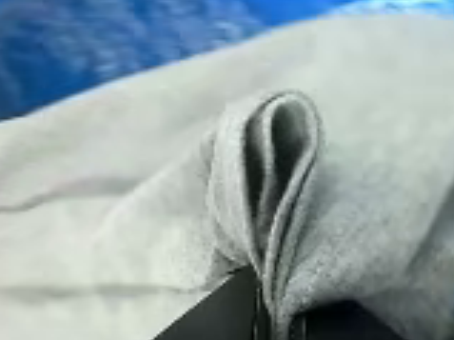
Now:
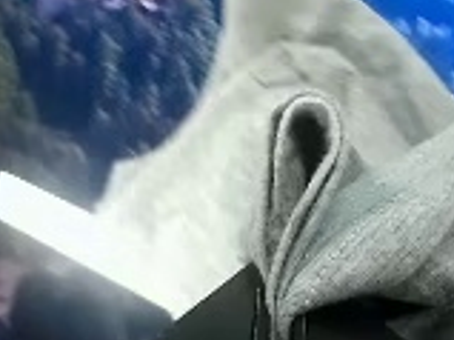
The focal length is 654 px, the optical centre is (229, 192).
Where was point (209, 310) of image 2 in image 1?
on the gripper
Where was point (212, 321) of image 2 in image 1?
on the gripper
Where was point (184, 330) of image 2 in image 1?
on the gripper
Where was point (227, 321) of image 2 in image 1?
on the gripper
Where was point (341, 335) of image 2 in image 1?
on the gripper
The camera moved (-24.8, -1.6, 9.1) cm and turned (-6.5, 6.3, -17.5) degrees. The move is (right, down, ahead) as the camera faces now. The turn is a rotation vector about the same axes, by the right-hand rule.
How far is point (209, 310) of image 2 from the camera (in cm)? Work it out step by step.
Match in image 1: it moves with the camera, so can't triangulate
Estimated depth ~ 13.7 cm
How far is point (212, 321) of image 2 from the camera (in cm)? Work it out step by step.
Match in image 1: it moves with the camera, so can't triangulate
Estimated depth ~ 13.1 cm
